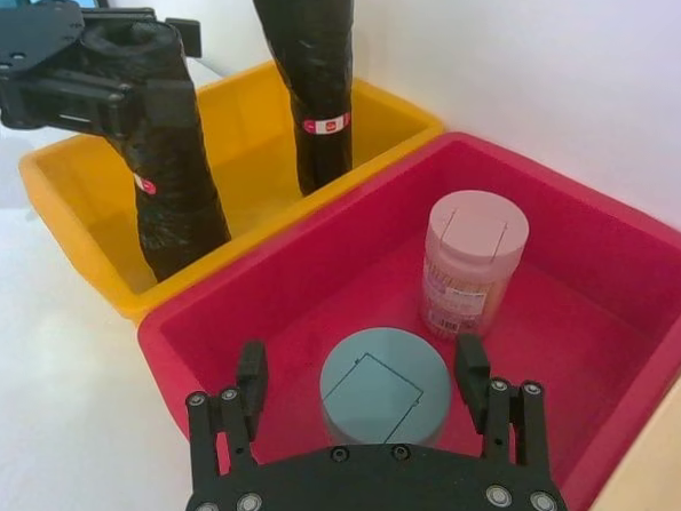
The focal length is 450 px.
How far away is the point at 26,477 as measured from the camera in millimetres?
235

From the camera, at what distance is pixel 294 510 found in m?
0.098

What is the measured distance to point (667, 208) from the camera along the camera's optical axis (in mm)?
240

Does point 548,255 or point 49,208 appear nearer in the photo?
point 49,208

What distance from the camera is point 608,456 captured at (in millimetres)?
154

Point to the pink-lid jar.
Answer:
[469, 264]

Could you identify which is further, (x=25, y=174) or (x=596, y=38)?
(x=25, y=174)

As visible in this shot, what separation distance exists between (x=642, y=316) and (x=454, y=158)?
150mm

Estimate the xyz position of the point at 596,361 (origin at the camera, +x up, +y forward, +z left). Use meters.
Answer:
(-0.062, 0.258, -0.148)

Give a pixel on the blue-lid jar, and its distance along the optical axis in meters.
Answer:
[386,399], 0.162 meters

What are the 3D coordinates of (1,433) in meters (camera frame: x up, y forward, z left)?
(-0.100, 0.250, 0.189)

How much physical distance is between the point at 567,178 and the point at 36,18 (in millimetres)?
291

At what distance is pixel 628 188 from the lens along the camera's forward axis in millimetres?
250

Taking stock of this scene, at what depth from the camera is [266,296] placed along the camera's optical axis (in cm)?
24.8

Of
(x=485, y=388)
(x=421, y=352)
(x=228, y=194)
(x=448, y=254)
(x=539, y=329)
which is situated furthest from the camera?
(x=228, y=194)

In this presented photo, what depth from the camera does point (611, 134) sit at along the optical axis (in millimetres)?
243

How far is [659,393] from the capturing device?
170 mm

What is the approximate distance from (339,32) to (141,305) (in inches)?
7.38

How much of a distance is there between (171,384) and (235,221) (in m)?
0.186
